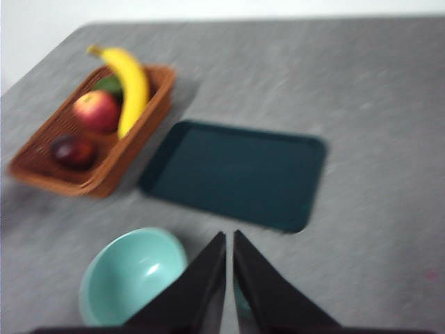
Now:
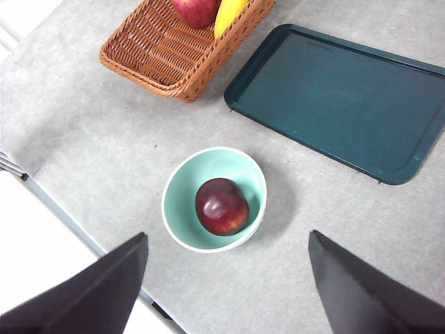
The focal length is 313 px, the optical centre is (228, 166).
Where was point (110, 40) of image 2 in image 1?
[17, 156]
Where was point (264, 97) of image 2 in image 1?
[175, 181]
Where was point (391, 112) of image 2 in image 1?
[278, 175]
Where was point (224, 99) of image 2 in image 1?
[139, 189]
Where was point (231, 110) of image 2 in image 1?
[146, 197]
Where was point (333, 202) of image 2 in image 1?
hidden
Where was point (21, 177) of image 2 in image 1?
out of view
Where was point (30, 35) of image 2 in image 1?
out of view
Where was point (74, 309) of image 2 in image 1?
on the gripper
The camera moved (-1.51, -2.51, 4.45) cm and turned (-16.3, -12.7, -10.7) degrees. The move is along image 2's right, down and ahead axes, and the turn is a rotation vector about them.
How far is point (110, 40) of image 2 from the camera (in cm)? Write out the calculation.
Match in image 1: (17, 156)
Lens distortion: small
Without the rotation = (17, 156) rotated by (16.3, 12.7, 10.7) degrees = (109, 38)
Shift in y = 38 − 40 = -2 px, too small to triangulate
Depth ≈ 50.0 cm
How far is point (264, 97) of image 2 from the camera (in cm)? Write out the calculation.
Match in image 1: (175, 181)
Lens distortion: small
Without the rotation = (175, 181) rotated by (16.3, 12.7, 10.7) degrees = (251, 87)
Shift in x = 251 − 264 = -13 px
Pixels from centre = 251 − 228 = 23 px
Depth = (focal length × move right − pixels from centre × move ahead) ÷ shift = (313 × (-1.51) − 23 × 4.45) ÷ (-13) = (-472.63 − 102.35) ÷ (-13) = -574.98 ÷ (-13) = 44.2 cm
